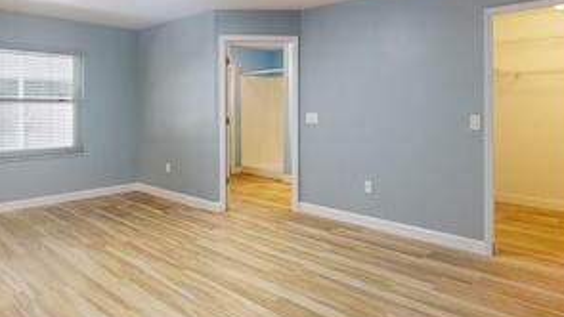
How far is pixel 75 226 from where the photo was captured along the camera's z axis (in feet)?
14.3

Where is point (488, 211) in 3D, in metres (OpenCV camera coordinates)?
(1.68, 0.39, 3.52)

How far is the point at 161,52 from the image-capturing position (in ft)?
17.9

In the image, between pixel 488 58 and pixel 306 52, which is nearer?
pixel 488 58

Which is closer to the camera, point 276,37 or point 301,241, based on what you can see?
point 301,241

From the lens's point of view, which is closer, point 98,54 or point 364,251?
point 364,251

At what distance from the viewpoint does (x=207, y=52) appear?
4.81 meters

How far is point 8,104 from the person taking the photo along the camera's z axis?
4877 millimetres

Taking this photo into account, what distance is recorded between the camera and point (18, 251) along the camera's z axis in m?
3.64

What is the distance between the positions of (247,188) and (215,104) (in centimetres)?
193

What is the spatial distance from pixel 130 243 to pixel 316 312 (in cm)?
198

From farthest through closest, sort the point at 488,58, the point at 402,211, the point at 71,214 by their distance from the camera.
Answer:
1. the point at 71,214
2. the point at 402,211
3. the point at 488,58

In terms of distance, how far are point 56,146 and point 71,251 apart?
2249mm

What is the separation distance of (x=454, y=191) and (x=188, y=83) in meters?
3.28

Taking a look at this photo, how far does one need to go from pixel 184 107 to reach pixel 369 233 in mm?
2740

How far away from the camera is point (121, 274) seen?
3176 millimetres

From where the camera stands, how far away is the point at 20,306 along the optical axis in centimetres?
269

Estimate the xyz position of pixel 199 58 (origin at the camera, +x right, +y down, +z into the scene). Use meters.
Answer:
(-1.02, -1.26, 4.93)

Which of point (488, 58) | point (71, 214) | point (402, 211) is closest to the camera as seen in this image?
point (488, 58)

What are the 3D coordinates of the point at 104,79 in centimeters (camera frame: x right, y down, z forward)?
(-249, -114, 562)

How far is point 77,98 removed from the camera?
542 cm

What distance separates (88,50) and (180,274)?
3.70m

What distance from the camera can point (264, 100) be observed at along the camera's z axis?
7.44 m
